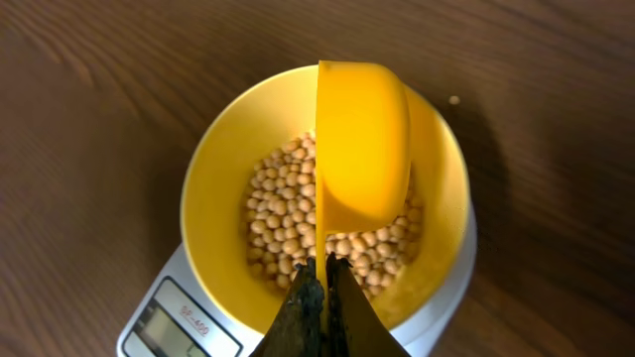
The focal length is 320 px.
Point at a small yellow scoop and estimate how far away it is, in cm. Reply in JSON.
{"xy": [362, 119], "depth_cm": 9.3}
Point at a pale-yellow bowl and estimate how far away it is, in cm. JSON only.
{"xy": [268, 117], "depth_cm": 16.7}
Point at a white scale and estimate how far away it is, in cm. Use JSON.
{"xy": [177, 326], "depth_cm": 19.3}
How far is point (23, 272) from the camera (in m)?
0.254
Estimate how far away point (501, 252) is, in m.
0.184
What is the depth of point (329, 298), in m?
0.077
